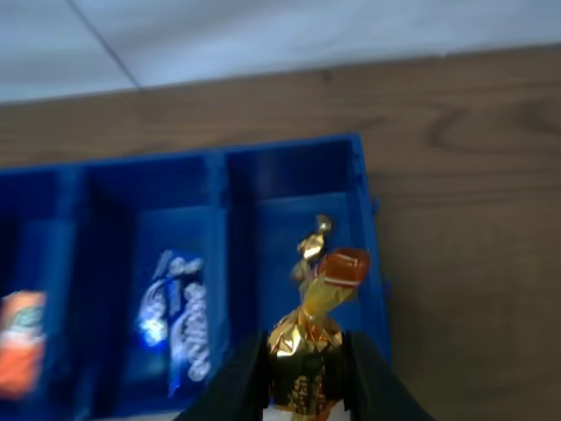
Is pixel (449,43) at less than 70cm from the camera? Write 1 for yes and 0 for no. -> 1
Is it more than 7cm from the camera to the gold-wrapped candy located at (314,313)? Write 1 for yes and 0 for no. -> 1
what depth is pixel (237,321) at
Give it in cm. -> Somewhere near 24.2cm.
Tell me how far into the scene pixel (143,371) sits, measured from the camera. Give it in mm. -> The camera is 287mm from pixel (143,371).
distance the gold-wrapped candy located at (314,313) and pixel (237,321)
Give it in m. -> They're about 0.167m apart.
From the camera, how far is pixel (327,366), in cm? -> 8.5cm.
